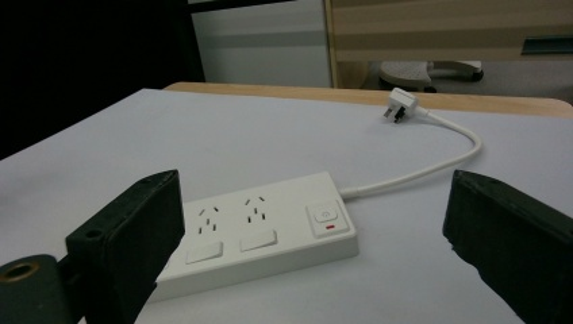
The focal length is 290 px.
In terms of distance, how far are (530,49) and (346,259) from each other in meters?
1.377

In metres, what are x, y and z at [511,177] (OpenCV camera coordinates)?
(0.212, 0.014, 0.272)

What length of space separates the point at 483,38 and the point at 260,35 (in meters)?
1.055

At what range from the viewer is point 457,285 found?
0.201 metres

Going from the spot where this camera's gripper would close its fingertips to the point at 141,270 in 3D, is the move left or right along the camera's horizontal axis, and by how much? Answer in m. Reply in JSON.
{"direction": "left", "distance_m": 0.045}

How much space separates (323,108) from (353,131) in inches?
3.40

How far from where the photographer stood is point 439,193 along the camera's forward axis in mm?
272

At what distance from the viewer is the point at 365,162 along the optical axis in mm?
330

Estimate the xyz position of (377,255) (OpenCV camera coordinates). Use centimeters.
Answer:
(7.3, 7.4, 23.1)

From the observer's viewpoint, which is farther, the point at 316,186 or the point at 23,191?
the point at 23,191

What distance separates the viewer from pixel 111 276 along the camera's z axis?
0.204 ft

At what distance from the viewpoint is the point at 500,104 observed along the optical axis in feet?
1.358

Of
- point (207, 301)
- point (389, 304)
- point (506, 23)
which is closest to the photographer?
point (389, 304)

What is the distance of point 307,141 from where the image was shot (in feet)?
1.276

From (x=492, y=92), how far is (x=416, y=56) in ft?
2.150

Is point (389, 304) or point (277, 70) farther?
point (277, 70)

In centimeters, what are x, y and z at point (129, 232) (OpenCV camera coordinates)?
(-3.6, 1.6, 6.8)

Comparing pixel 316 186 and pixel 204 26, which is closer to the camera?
pixel 316 186

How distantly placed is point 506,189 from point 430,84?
6.185 feet

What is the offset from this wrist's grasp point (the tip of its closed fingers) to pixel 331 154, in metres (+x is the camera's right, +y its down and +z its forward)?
(0.047, -0.018, 0.242)

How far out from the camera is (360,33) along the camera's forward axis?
1.389 metres

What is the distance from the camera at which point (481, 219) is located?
0.079 m

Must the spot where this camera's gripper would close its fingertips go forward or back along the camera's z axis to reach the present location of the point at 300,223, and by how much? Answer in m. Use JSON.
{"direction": "forward", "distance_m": 0.128}

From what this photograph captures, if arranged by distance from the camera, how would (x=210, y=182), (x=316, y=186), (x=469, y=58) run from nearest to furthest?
(x=316, y=186), (x=210, y=182), (x=469, y=58)

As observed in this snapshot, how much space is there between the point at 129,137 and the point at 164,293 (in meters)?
0.355

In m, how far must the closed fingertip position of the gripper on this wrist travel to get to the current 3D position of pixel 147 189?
0.057

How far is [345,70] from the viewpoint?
164.9cm
